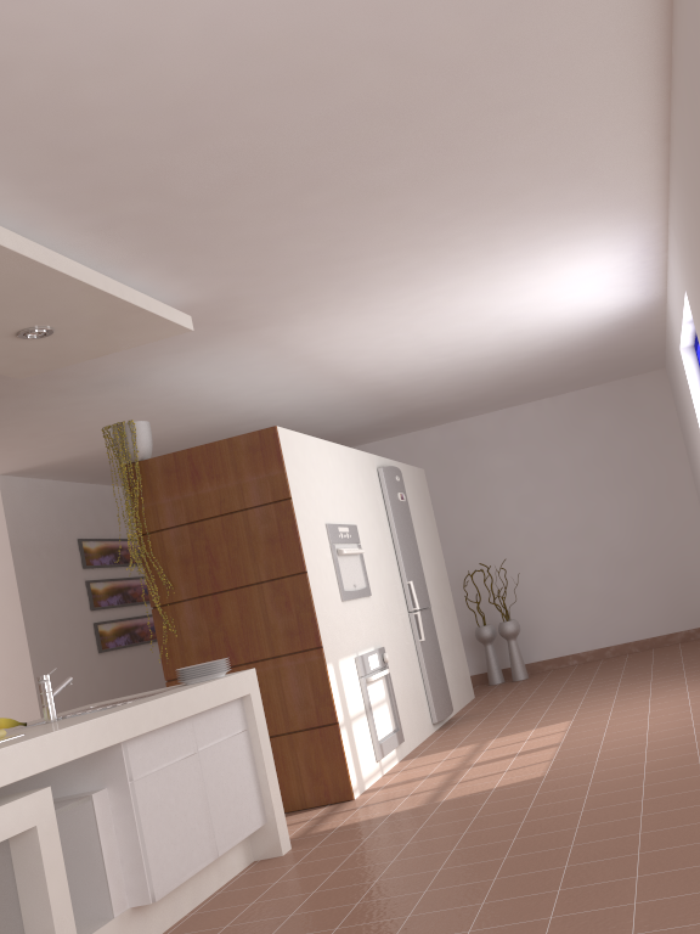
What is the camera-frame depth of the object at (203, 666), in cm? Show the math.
Opposite edges: (177, 672), (229, 660)
Physical span parallel to the image plane ≈ 23.1 cm
Span in the image = sqrt((229 - 177)^2 + (672 - 660)^2) = 53 px
Focal length ≈ 1080 px
Depth = focal length * physical span / span in the image = 1080 * 23.1 / 53 = 470.7 cm
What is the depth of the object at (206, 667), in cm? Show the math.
Opposite edges: (177, 673), (230, 664)
Physical span parallel to the image plane ≈ 23.3 cm
Span in the image = sqrt((230 - 177)^2 + (673 - 664)^2) = 54 px
Depth = focal length * physical span / span in the image = 1080 * 23.3 / 54 = 466.0 cm
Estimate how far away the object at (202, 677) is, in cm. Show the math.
Opposite edges: (178, 681), (226, 675)
Physical span parallel to the image plane ≈ 20.8 cm
Span in the image = sqrt((226 - 178)^2 + (681 - 675)^2) = 48 px
Depth = focal length * physical span / span in the image = 1080 * 20.8 / 48 = 468.0 cm
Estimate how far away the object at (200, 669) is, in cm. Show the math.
Opposite edges: (177, 677), (230, 665)
Physical span parallel to the image plane ≈ 23.5 cm
Span in the image = sqrt((230 - 177)^2 + (677 - 665)^2) = 54 px
Depth = focal length * physical span / span in the image = 1080 * 23.5 / 54 = 470.0 cm
